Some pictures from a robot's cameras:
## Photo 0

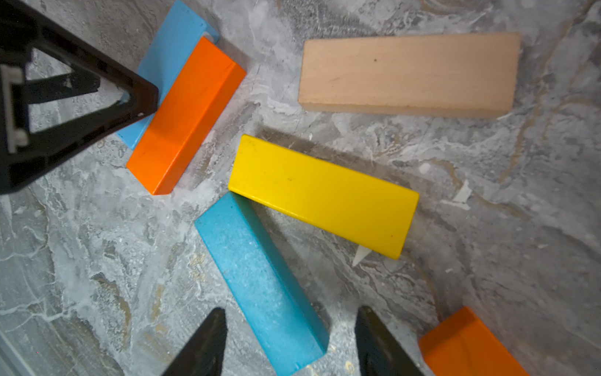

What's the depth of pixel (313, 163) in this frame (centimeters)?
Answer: approximately 12.2 cm
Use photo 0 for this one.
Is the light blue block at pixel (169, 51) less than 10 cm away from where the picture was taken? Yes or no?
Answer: no
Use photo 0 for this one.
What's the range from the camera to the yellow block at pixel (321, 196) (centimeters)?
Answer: approximately 12.1 cm
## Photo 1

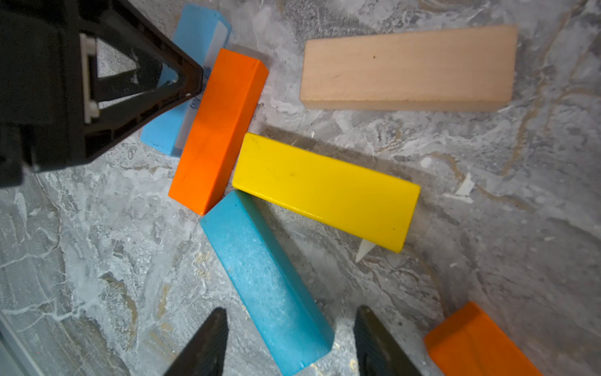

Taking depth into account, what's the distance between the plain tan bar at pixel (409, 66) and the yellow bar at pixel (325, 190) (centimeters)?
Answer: approximately 6.5 cm
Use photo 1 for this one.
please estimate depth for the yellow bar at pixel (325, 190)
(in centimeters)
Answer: approximately 12.2 cm
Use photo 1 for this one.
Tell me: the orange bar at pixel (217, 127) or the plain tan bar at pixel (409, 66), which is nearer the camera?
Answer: the plain tan bar
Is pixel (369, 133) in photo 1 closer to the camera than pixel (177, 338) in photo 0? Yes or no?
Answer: yes
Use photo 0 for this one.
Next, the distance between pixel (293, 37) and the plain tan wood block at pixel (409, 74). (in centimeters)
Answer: approximately 6.8 cm
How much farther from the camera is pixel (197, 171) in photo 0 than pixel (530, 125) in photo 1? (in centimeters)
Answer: 4.4 cm
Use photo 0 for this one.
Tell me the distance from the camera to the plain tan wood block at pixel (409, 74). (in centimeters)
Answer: approximately 11.1 cm
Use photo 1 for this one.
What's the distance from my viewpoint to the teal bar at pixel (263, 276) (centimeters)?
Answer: approximately 13.0 cm
